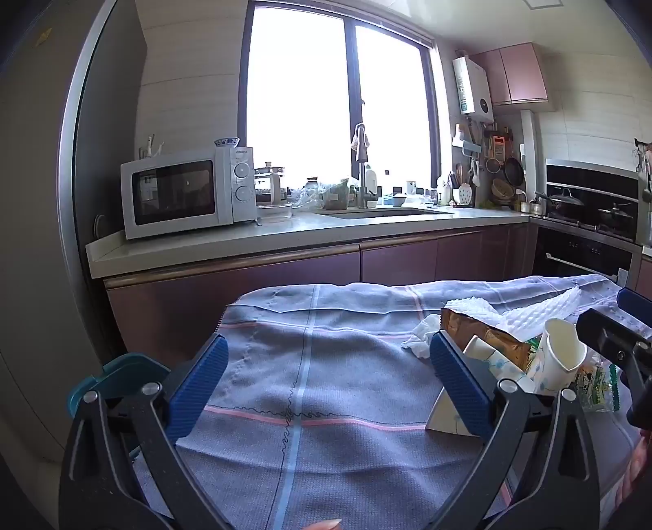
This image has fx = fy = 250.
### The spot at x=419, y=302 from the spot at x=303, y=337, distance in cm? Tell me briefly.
About 19.6 centimeters apart.

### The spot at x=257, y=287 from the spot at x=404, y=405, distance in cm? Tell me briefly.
About 47.7 centimeters apart.

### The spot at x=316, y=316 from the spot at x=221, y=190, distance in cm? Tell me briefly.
About 53.4 centimeters apart.

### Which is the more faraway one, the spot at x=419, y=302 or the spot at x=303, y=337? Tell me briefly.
That's the spot at x=419, y=302.

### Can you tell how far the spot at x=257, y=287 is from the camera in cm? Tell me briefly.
I'd estimate 60.0 centimeters.

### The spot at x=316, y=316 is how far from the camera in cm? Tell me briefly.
Maybe 34.5 centimeters.

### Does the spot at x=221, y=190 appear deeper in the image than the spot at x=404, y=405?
yes

